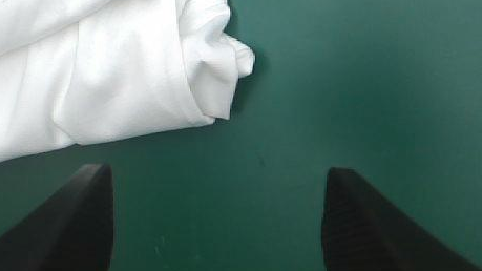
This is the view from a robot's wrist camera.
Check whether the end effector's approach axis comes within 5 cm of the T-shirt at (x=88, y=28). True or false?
False.
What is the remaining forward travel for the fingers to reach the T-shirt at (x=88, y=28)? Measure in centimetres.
Around 16.4 cm forward.
